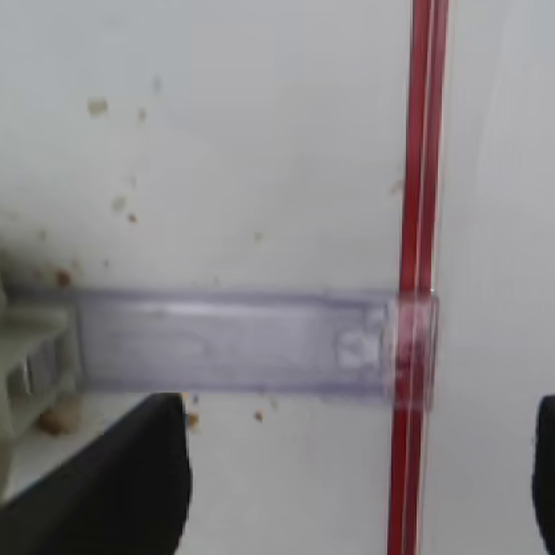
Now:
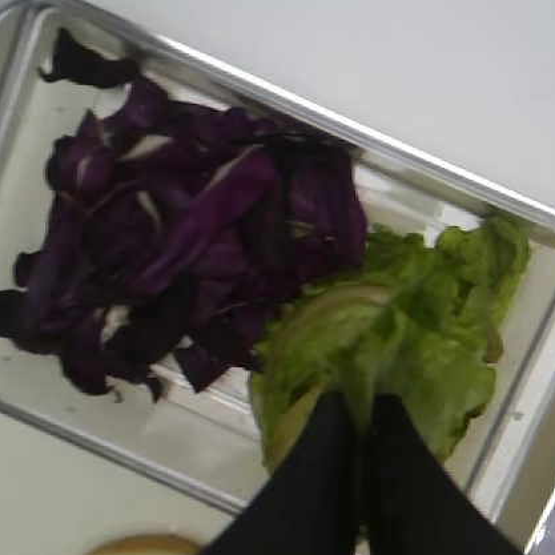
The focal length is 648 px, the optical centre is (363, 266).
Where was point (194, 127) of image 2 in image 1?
out of view
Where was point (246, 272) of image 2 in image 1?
out of view
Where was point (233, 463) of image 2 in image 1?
out of view
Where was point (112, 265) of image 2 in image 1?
out of view
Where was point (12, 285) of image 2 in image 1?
out of view
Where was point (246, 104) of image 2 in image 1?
out of view
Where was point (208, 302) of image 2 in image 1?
out of view
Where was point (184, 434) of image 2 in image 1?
out of view
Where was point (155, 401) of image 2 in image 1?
out of view
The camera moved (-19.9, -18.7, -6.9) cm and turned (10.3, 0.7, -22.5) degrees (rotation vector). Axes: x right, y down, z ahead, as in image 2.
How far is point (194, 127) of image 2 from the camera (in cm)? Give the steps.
In image 1: out of view, so can't triangulate
Depth ~ 24.1 cm
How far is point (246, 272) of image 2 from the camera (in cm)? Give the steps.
In image 1: out of view, so can't triangulate
Depth ~ 23.7 cm
